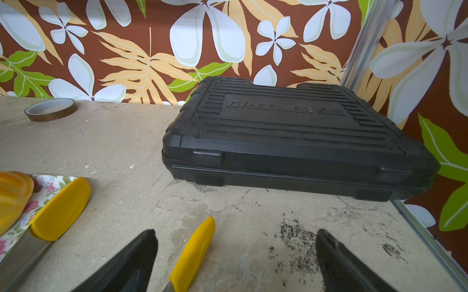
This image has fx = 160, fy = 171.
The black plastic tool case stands 3.1 inches high.
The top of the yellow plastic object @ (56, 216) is 1.5 inches above the work surface.
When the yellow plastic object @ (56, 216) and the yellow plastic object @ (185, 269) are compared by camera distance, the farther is the yellow plastic object @ (56, 216).
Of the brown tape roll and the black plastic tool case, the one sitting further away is the brown tape roll.
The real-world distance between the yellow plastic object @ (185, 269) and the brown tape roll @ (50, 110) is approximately 19.5 inches.
